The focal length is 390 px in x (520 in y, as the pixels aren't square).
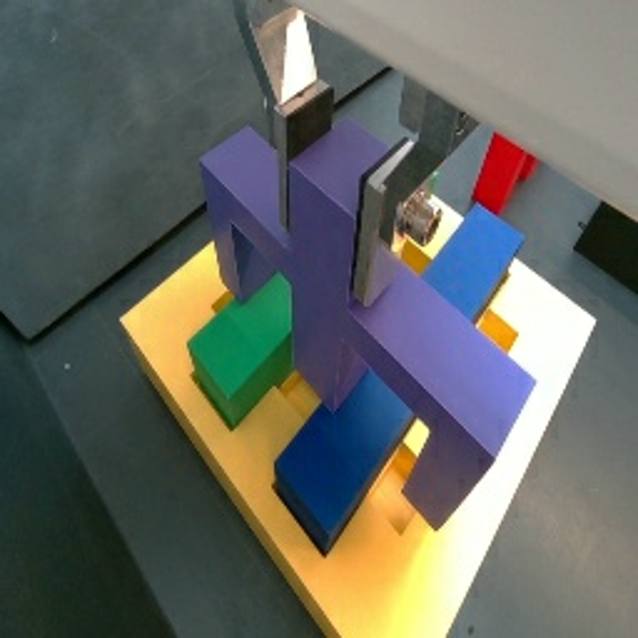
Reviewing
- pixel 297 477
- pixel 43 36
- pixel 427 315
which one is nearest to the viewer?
pixel 427 315

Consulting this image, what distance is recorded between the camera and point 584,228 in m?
0.388

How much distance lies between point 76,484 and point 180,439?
0.216 feet

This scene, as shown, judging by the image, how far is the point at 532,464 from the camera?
0.276m

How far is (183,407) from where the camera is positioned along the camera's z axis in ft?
0.753

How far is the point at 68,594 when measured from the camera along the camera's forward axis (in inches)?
6.39

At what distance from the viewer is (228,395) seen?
0.203m

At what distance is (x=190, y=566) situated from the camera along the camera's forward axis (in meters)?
0.238

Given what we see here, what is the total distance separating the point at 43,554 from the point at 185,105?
0.967 ft

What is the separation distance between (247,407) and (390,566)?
9.8cm

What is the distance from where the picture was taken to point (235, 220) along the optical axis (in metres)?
0.184

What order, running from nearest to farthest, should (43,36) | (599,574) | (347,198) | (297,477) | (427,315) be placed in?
(347,198), (427,315), (297,477), (599,574), (43,36)

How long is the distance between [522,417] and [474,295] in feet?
0.201

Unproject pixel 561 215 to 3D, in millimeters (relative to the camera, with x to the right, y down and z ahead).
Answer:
(257, -82, 396)

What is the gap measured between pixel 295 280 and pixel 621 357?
308mm

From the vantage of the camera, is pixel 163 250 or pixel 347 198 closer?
pixel 347 198

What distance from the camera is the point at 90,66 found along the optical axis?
1.030ft

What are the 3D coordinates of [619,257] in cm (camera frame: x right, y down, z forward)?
(27.7, -4.3, 34.8)

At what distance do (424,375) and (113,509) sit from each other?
21.9 cm

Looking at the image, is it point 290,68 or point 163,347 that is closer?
point 290,68

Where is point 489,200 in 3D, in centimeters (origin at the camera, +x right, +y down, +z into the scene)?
(17.9, -9.1, 38.9)

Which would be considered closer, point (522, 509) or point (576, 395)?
point (522, 509)

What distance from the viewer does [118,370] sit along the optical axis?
298 millimetres
